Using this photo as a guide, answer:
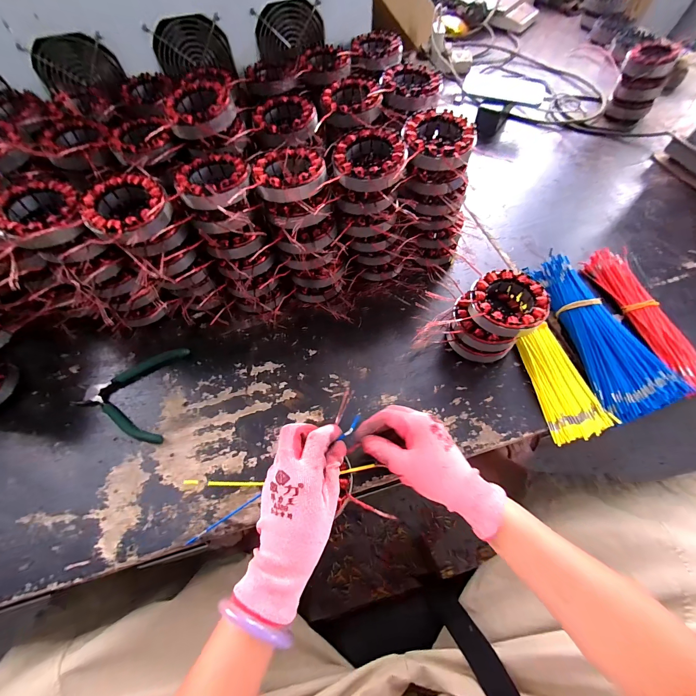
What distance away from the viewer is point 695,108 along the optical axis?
695mm

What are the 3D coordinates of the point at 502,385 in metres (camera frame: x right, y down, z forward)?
(0.208, 0.050, 0.408)

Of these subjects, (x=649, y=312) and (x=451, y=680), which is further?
(x=649, y=312)

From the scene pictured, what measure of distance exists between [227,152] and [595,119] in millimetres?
841

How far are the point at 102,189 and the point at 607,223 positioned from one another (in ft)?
2.581

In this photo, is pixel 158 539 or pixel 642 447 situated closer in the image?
pixel 158 539

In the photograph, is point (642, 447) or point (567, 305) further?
point (642, 447)

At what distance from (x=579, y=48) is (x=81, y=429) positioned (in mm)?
1419

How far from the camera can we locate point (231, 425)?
1.292ft

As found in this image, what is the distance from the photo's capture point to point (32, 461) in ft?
1.225

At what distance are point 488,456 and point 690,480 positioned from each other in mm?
290

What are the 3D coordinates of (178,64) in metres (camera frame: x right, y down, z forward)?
(-0.273, -0.455, 0.489)

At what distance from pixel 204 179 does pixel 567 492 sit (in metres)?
0.671

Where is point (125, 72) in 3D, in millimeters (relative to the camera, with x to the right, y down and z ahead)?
(-349, -431, 476)

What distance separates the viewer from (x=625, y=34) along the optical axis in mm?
838

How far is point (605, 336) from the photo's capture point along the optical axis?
0.402 m

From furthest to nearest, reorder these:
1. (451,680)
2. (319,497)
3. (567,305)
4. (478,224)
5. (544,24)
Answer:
1. (544,24)
2. (478,224)
3. (567,305)
4. (451,680)
5. (319,497)

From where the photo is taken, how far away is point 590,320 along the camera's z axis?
0.410 metres

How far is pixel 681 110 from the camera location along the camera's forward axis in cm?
72.7

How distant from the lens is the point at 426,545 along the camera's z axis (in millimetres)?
747

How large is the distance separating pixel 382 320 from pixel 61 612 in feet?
1.803

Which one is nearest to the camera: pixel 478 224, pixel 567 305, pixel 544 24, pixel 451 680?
pixel 451 680

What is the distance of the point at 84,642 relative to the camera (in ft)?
1.050
